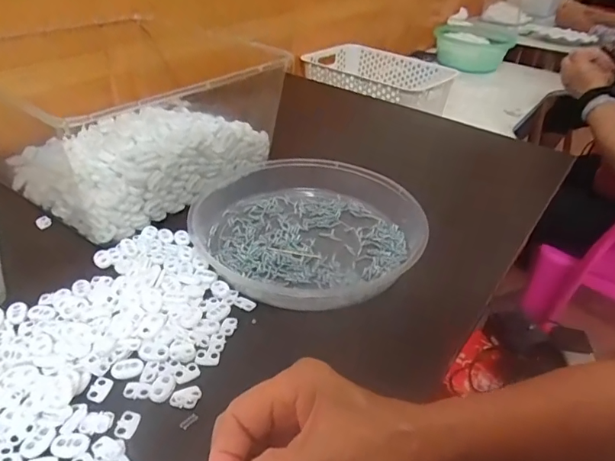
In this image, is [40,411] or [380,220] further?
[380,220]

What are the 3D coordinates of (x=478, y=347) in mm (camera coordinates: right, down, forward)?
(288, 197, 787)

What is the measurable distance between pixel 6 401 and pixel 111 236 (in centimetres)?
18.6

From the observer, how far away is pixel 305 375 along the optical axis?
0.25 m

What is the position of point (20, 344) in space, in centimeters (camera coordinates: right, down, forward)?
(-21.7, 8.6, 35.4)

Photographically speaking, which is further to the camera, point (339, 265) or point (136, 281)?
point (339, 265)

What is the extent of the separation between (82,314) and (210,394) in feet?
0.43

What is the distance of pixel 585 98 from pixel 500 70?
465 millimetres

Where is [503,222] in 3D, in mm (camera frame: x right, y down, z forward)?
(356, -15, 849)

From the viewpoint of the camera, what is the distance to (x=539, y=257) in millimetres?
1060

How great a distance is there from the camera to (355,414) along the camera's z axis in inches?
9.09

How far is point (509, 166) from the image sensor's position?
2.537 feet

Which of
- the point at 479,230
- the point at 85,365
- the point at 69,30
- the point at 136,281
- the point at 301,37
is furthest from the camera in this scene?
the point at 301,37

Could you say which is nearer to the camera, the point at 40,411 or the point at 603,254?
the point at 40,411

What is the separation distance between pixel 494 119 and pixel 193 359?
3.375 ft

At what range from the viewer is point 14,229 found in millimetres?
485

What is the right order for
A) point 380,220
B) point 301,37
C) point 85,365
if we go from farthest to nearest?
point 301,37 > point 380,220 > point 85,365

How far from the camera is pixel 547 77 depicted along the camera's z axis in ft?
4.75

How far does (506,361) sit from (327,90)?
0.62 metres

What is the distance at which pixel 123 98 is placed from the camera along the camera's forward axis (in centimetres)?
74.5

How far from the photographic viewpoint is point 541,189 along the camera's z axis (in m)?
0.78

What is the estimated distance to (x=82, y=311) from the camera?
1.255ft
